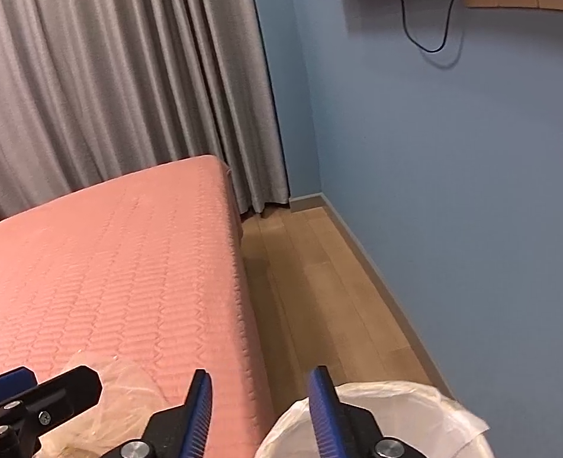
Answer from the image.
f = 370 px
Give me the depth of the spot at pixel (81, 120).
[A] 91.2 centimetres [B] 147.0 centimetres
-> B
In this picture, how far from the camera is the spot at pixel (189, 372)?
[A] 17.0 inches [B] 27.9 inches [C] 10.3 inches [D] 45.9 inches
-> A
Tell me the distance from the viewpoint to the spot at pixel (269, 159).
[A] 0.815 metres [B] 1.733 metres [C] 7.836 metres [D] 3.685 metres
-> B
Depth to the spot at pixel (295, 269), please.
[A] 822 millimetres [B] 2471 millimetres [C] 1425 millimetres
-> C
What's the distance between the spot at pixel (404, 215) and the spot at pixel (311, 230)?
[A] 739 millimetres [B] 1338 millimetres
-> A
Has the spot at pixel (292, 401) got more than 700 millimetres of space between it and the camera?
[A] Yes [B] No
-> A
